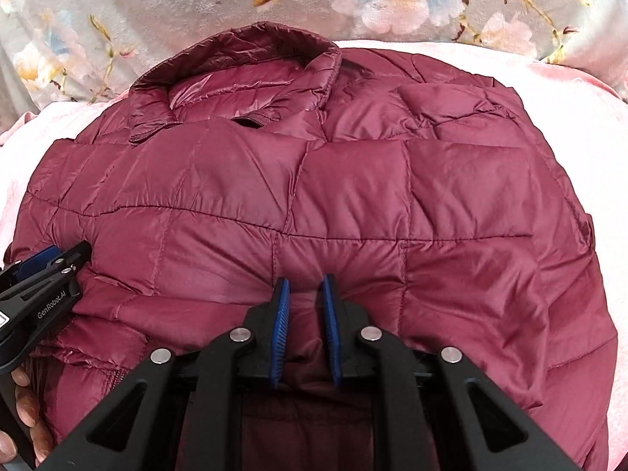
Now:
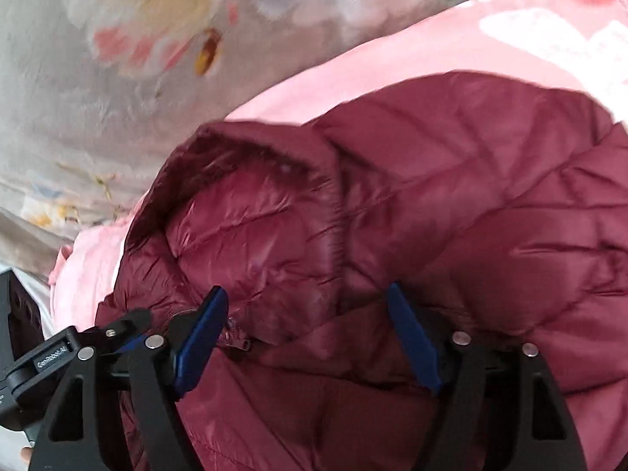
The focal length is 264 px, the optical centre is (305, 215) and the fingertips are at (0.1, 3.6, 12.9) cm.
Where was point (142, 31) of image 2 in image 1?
out of view
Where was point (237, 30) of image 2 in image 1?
out of view
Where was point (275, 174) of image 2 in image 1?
[291, 69]
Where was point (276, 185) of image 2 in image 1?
[288, 73]
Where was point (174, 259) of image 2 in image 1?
[170, 109]
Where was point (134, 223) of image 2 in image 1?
[152, 70]
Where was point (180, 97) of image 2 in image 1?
[229, 13]
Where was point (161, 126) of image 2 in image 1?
[200, 27]
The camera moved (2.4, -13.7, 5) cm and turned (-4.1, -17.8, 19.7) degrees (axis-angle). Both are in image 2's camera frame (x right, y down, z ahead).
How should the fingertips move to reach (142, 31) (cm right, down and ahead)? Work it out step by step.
Match in image 1: out of view, so can't triangulate
Estimated depth ≈ 15.3 cm
Right of the camera ≈ -14.2 cm
Down from the camera ≈ -16.0 cm
From the fingertips = (right, down, depth) - fingertips = (-14.2, -16.0, 15.3) - (0.1, 3.6, 12.9) = (-14.3, -19.6, 2.4) cm
Between the fingers? no
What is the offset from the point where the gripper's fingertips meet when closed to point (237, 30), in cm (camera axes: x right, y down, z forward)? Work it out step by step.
Match in image 1: out of view, so can't triangulate
Estimated depth ≈ 19.0 cm
Right of the camera ≈ -6.2 cm
Down from the camera ≈ -16.8 cm
From the fingertips = (right, down, depth) - fingertips = (-6.2, -16.8, 19.0) - (0.1, 3.6, 12.9) = (-6.3, -20.4, 6.1) cm
Between the fingers? no
